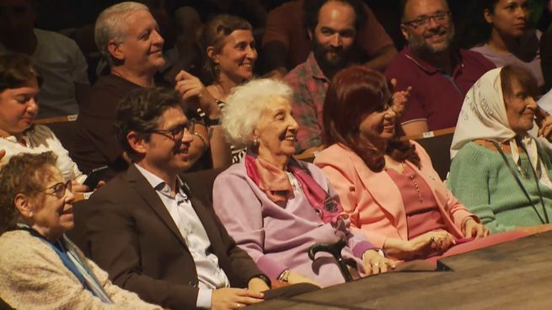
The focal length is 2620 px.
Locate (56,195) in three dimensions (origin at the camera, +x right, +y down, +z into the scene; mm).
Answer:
(-653, 119, 7785)

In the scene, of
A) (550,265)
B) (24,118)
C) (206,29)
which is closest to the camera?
(550,265)

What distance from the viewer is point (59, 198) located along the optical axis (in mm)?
7789

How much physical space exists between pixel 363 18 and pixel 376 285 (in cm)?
568

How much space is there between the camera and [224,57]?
460 inches

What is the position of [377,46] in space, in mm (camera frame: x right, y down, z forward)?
(521, -558, 13508)

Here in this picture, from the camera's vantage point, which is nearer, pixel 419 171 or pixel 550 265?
pixel 550 265

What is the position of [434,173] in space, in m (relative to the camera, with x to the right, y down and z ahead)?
(0.64, 0.08, 10.67)

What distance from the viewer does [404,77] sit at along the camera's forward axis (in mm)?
12602

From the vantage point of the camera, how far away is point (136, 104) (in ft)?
29.6

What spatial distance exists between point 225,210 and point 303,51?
156 inches

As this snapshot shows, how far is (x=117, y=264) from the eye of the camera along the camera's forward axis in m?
8.42

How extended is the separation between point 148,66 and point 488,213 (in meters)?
1.58

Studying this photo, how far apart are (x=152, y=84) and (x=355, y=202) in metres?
1.34

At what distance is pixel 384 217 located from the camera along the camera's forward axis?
10258 millimetres

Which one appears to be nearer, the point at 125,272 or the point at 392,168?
the point at 125,272

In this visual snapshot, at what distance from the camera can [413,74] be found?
1266 cm

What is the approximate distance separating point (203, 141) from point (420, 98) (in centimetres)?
244

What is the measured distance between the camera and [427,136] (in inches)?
449

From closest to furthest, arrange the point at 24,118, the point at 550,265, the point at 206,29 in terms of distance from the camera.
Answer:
the point at 550,265 → the point at 24,118 → the point at 206,29

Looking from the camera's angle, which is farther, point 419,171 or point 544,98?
point 544,98

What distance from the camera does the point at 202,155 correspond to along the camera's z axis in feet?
35.6

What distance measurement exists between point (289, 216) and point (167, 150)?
80cm
